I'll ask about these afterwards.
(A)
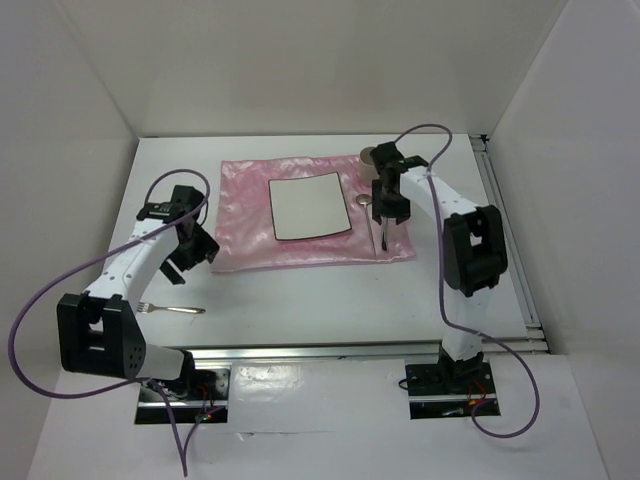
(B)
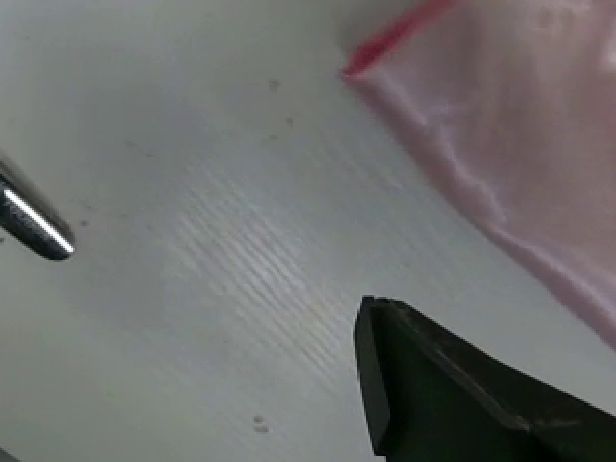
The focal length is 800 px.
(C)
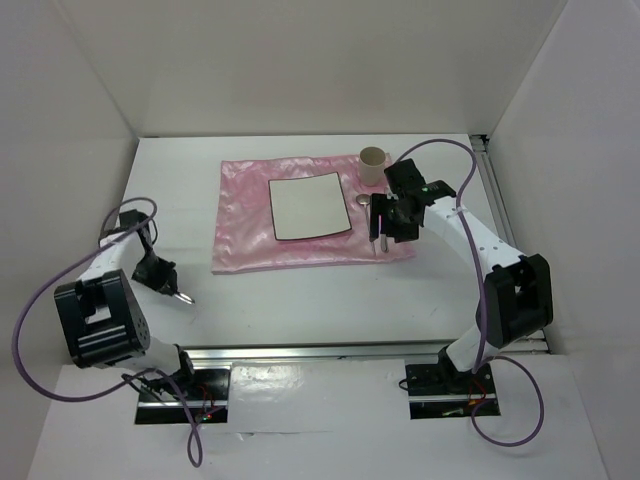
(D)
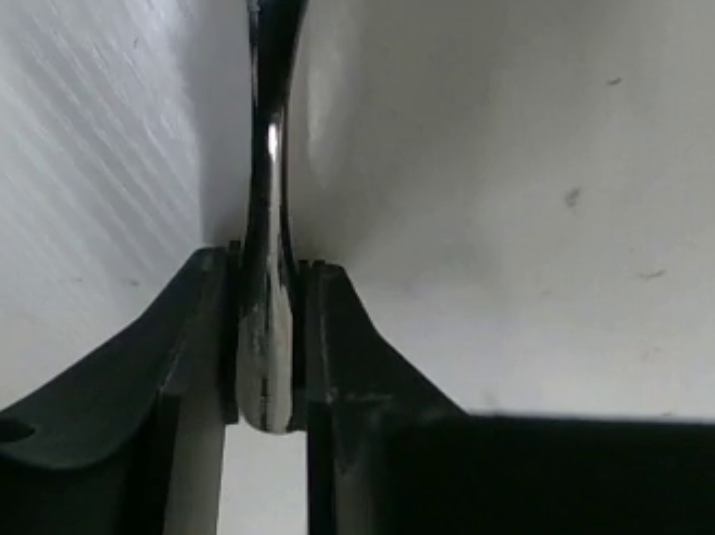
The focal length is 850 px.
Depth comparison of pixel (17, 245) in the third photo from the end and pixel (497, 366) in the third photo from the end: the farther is pixel (17, 245) in the third photo from the end.
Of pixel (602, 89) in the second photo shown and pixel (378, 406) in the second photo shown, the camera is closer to pixel (378, 406) in the second photo shown.
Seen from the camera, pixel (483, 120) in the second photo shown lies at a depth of 8.7 inches.
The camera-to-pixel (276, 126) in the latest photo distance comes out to 4.6 inches.
